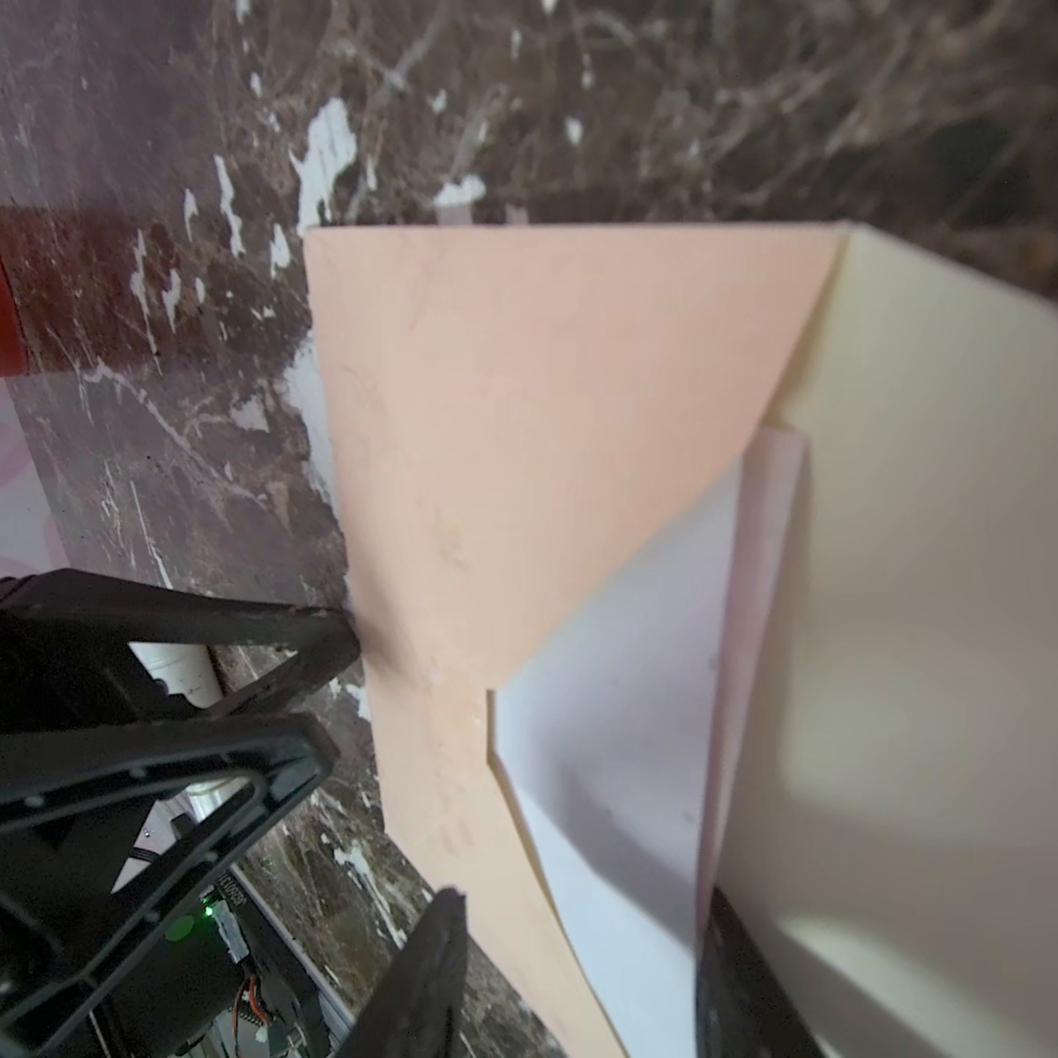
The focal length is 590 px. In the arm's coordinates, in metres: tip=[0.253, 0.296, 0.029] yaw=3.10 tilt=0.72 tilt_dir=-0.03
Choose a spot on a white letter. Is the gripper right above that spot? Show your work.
White letter: at (629, 697)
Where the gripper would land: (629, 798)
Gap right in the image ≈ 0.002 m
Gap up in the image ≈ 0.025 m
Image right, in the arm's axes = (cos(yaw), sin(yaw)) = (cos(3.10), sin(3.10)) = (-0.999, 0.042)
Image up, in the arm's axes = (-sin(yaw), cos(yaw)) = (-0.042, -0.999)
Move = gap right × image right + gap up × image up = 0.002 × (-0.999, 0.042) + 0.025 × (-0.042, -0.999) = (-0.003, -0.025) m
Target = tip + move = (0.253, 0.296) + (-0.003, -0.025) = (0.250, 0.271) m
Distance to move = √((-0.003)² + (-0.025)²) = 0.025 m
Lined up (within 0.02 m)? 0.025 ≥ 0.02, so no
